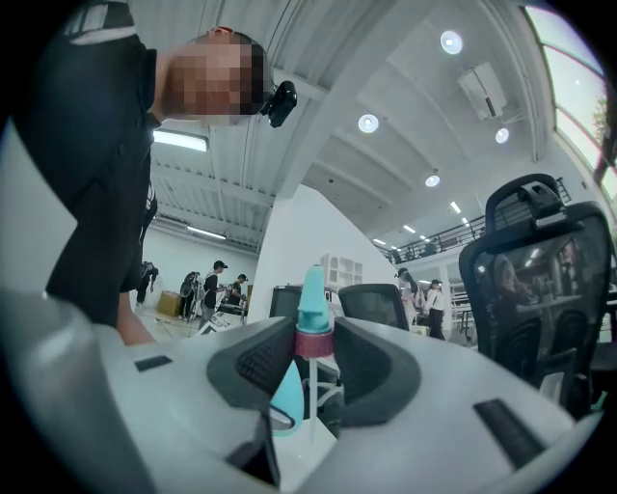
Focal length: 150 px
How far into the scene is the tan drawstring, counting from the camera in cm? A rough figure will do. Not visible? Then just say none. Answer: none
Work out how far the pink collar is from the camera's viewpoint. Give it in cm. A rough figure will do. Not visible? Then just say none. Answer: Close to 9 cm.
